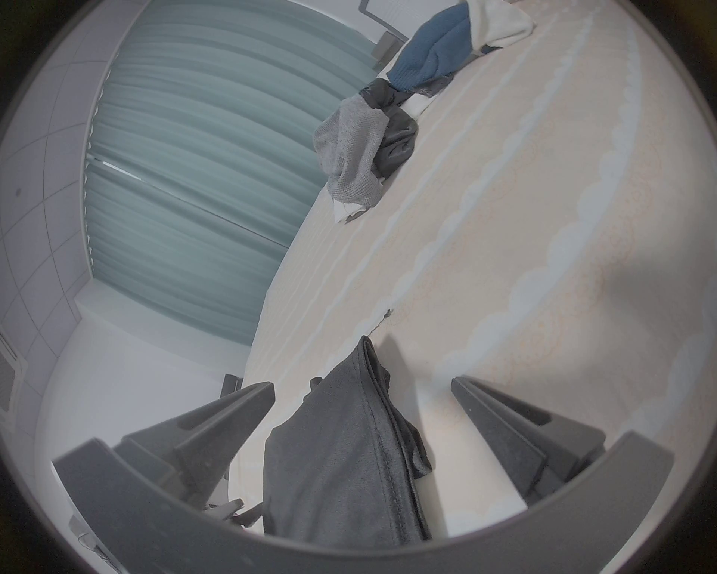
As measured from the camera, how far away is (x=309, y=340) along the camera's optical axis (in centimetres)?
28.1

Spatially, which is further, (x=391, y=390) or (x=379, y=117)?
(x=379, y=117)

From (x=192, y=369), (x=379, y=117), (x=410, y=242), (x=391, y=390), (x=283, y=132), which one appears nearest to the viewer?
(x=391, y=390)

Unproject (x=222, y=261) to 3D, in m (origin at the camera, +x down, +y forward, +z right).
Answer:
(-0.238, 1.543, -1.252)

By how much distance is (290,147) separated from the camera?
43.68 inches

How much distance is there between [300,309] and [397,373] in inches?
12.04

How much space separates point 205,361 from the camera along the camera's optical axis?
6.083ft

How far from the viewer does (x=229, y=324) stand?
203.7cm

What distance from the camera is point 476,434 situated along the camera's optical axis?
0.067 meters

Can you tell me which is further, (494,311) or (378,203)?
(378,203)

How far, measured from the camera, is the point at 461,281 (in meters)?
0.108

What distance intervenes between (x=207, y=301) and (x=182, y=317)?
1.846ft

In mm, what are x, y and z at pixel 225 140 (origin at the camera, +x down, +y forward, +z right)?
(-1020, 969, -922)

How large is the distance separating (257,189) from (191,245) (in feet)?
2.758

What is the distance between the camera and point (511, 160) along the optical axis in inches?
3.80

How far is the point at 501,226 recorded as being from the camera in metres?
0.095

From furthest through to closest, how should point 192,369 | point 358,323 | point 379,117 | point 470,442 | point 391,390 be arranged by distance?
1. point 192,369
2. point 379,117
3. point 358,323
4. point 391,390
5. point 470,442

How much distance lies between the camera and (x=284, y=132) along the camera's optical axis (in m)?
1.040

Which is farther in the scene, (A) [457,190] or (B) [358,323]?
(B) [358,323]

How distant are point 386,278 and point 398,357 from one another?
2.93 inches

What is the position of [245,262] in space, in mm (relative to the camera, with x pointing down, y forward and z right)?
(-222, 1599, -1021)

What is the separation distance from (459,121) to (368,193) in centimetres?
14.5

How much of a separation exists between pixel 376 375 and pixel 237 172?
1.619 metres
